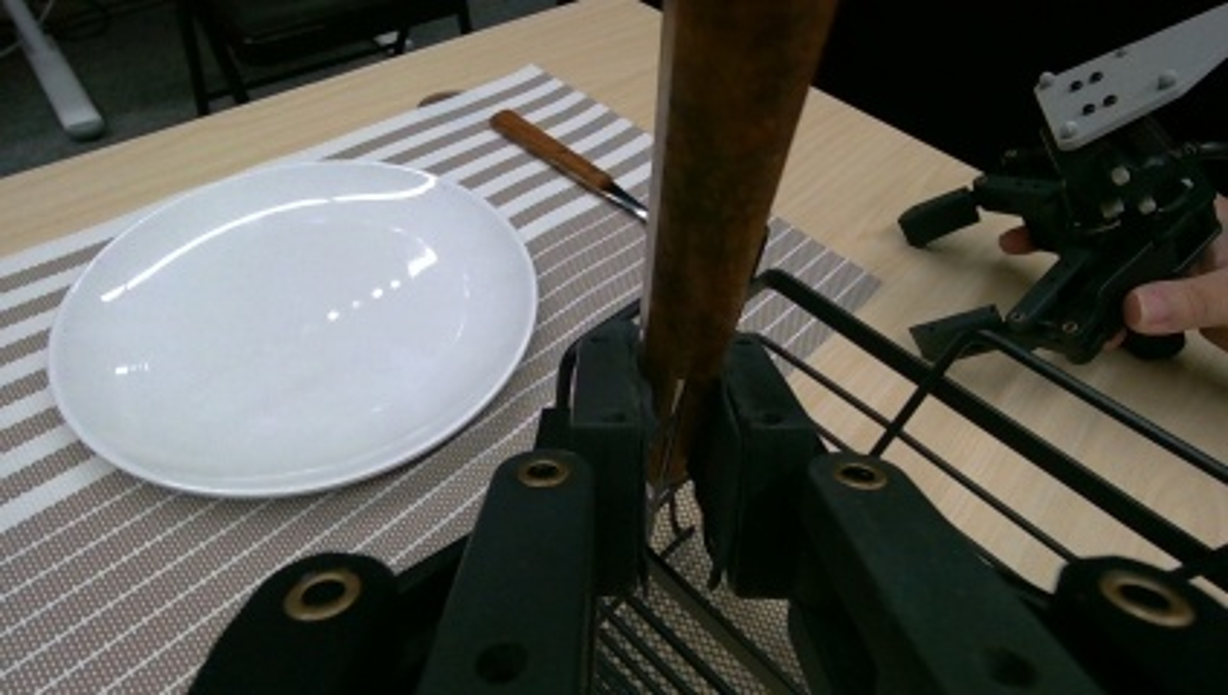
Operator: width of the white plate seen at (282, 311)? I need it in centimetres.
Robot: 19.5 cm.
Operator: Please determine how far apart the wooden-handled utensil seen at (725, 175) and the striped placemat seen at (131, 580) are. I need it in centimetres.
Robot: 25.5 cm.
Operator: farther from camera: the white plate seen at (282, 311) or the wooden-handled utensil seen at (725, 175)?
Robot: The white plate.
